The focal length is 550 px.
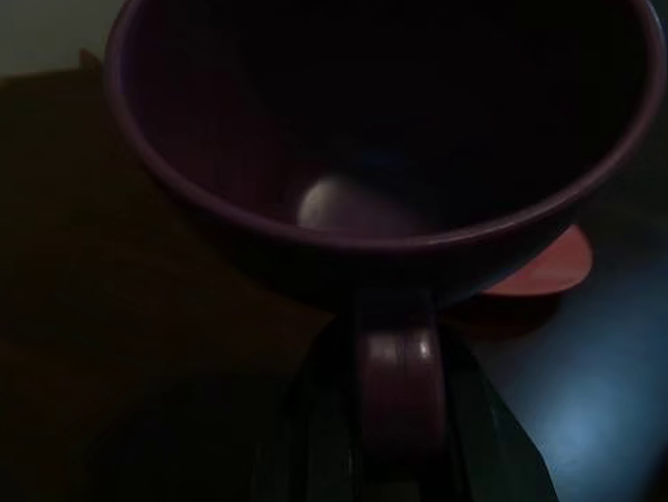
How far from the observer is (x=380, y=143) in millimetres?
167

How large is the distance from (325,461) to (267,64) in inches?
4.35

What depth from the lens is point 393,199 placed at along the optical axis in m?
0.16

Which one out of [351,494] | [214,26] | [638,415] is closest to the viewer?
[351,494]

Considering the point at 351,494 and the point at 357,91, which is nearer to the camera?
the point at 351,494

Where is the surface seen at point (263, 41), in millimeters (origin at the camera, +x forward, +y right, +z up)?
(143, -18, 54)

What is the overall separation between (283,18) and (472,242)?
96 millimetres

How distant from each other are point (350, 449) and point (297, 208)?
4.06 inches

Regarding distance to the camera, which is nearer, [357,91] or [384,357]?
[384,357]

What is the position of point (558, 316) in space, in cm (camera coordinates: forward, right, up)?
(32.1, 13.0, -3.8)

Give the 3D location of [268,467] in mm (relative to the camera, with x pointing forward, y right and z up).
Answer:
(71, -9, -28)

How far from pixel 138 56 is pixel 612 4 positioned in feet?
0.30

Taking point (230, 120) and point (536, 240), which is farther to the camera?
point (230, 120)

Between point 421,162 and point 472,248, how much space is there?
0.09m

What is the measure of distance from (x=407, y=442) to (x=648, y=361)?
273 mm

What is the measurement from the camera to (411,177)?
6.46 inches

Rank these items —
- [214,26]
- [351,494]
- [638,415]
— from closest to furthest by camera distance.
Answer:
[351,494]
[214,26]
[638,415]

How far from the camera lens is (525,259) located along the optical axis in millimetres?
87

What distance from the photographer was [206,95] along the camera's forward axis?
13.3cm

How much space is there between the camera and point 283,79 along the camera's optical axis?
15.3cm

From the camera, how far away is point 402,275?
3.11 inches

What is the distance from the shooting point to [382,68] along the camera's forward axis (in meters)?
0.16

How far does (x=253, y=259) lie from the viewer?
0.08 meters
